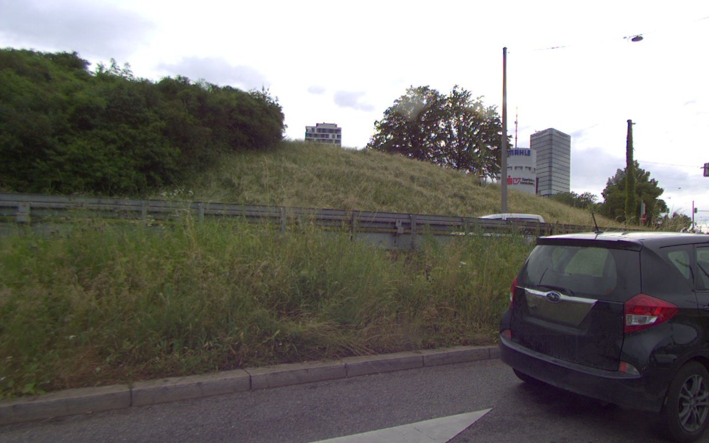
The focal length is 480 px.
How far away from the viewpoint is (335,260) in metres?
6.79

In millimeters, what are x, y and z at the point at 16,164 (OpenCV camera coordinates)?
(-13343, -2167, 19672)

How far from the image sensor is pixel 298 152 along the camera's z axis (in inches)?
1325

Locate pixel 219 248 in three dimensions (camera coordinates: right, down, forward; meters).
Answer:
(-1.76, 0.35, 6.37)

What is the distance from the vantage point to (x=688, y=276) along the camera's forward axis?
4145 millimetres

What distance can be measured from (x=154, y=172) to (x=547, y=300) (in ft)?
73.4

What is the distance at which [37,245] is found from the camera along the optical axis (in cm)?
557

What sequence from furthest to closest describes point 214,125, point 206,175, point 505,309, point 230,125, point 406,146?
point 406,146 > point 230,125 > point 214,125 > point 206,175 > point 505,309

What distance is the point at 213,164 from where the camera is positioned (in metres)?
28.1

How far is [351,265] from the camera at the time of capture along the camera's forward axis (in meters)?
6.64

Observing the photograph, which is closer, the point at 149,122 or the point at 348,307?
the point at 348,307

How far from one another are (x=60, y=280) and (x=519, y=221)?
28.3ft

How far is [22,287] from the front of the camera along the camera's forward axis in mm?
5222

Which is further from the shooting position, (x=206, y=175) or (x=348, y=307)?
(x=206, y=175)

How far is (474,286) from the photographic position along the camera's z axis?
22.8 feet

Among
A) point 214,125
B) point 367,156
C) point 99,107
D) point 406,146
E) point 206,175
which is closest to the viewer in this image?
point 99,107

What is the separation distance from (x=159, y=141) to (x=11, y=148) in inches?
236

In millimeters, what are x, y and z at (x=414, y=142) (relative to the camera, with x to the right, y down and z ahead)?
(6560, -8178, 51888)

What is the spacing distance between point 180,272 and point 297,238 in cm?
229

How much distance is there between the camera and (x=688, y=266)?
4205 millimetres

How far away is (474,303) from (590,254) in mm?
3114

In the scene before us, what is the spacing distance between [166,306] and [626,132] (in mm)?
49402

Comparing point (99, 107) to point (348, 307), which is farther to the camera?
point (99, 107)
